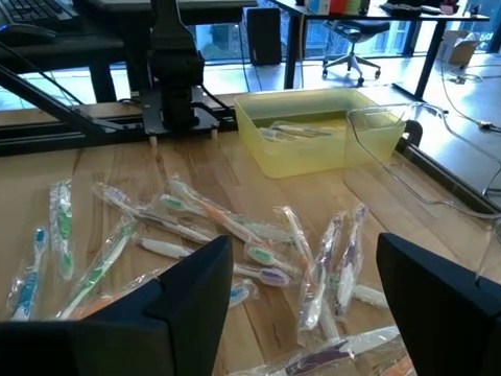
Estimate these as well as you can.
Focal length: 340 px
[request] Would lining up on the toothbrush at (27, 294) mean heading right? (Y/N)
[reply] N
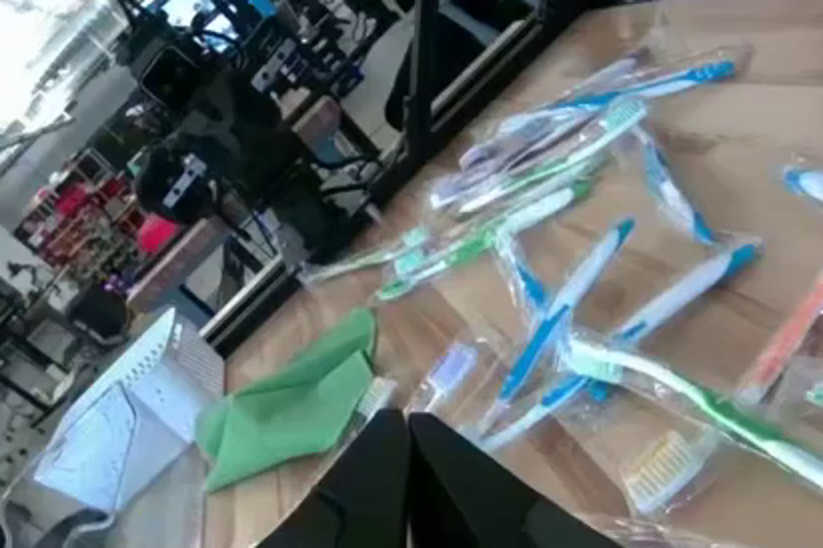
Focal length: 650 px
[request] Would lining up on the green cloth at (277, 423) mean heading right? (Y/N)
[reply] N
